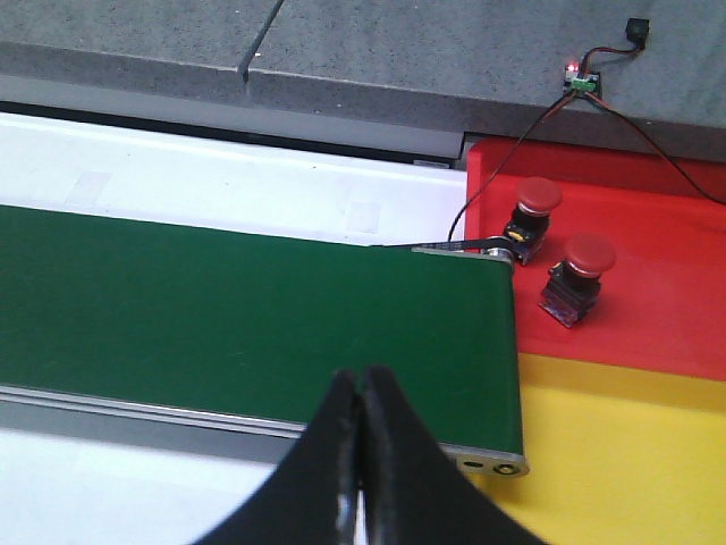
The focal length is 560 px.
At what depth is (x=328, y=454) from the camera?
0.263 ft

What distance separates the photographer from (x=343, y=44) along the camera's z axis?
22.57 inches

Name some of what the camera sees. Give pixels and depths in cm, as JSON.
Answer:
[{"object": "yellow tray", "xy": [635, 455], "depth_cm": 40.2}, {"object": "green conveyor belt", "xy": [228, 319], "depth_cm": 38.5}, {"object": "red plastic tray", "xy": [658, 308], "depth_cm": 48.7}]

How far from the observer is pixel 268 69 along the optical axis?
53.9 centimetres

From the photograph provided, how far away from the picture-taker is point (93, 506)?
37.2cm

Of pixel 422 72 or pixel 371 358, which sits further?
pixel 422 72

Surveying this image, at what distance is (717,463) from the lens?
0.400m

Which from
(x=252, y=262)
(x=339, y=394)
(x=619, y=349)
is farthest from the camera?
(x=619, y=349)

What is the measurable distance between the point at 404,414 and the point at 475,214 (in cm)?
43.7

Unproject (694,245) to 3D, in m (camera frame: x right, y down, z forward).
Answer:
(0.319, -0.013, 0.536)

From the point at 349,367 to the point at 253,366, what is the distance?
63 millimetres

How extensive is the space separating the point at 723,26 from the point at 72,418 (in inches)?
29.72

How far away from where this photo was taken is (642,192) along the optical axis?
0.578 metres

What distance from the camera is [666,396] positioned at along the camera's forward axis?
422mm

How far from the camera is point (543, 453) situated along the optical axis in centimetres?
40.2

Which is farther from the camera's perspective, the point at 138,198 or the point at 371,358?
the point at 138,198

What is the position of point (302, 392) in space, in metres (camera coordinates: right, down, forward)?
(-0.036, 0.084, 0.353)

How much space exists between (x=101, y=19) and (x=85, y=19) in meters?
0.016
